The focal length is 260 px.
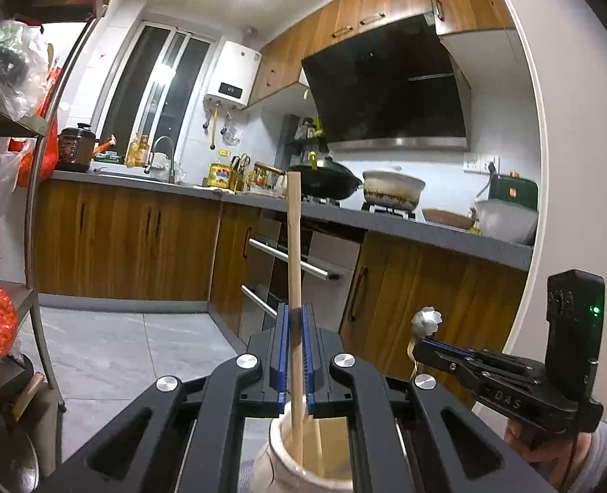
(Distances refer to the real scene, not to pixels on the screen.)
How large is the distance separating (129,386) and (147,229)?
84.1 cm

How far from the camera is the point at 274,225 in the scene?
100.2 centimetres

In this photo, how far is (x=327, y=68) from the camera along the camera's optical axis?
3.817 feet

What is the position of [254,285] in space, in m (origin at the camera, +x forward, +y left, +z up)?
(1.086, 0.209, -0.166)

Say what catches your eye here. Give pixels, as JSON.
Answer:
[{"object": "white ceramic jar", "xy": [272, 476]}, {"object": "long wooden chopstick", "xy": [294, 235]}]

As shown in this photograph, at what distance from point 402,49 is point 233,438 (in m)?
1.27

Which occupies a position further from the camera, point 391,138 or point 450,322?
point 391,138

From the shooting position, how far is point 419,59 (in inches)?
30.95

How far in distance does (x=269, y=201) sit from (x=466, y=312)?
2.589 feet

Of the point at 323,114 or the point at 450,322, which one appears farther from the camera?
the point at 323,114

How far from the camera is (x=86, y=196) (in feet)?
3.15

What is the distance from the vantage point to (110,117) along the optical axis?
1.38 m

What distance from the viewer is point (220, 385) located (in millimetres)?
66

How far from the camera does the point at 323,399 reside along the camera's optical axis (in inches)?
2.65

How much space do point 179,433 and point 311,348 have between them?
2.18 inches

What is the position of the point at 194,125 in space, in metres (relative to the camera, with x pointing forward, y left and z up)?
(1.730, 0.852, 0.963)

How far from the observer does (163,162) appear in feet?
5.26

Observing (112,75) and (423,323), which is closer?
(423,323)
